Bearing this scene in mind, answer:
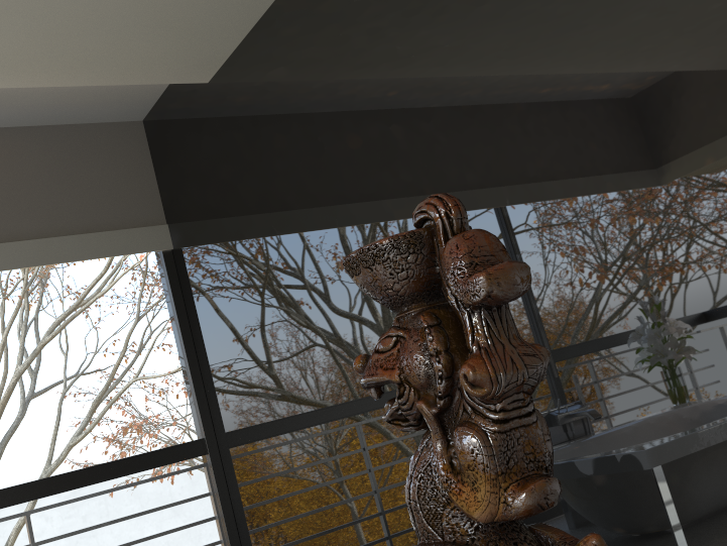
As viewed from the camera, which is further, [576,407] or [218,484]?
[218,484]

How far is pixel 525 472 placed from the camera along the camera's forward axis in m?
0.55

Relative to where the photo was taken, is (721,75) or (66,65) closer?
(721,75)

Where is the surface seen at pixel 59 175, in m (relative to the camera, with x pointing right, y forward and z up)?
(-1.71, 4.96, 0.55)

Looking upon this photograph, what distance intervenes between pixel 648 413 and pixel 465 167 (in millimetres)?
988

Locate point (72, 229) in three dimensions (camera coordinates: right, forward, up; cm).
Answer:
(-162, 491, 24)

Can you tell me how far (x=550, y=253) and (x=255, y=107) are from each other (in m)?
1.90

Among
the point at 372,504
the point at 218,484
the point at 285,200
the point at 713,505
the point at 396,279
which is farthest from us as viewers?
the point at 218,484

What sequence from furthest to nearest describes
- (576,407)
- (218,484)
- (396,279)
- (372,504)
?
(218,484)
(372,504)
(576,407)
(396,279)

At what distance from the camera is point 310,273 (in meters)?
3.93

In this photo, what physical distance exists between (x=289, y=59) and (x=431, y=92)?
968 millimetres

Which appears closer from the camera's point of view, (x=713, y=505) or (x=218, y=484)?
(x=713, y=505)

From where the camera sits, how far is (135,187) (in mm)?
5178

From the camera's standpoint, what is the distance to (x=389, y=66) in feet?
10.7

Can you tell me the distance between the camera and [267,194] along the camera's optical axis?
4151 millimetres

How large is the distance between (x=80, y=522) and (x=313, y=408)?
298 cm

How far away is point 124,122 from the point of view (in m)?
5.25

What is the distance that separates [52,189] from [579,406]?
3.35 meters

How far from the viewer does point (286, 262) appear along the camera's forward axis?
409 cm

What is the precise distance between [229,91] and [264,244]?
2.56 feet

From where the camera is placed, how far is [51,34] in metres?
3.61

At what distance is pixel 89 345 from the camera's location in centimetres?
681

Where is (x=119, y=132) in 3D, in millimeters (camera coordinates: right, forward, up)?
(-1446, 5220, 831)
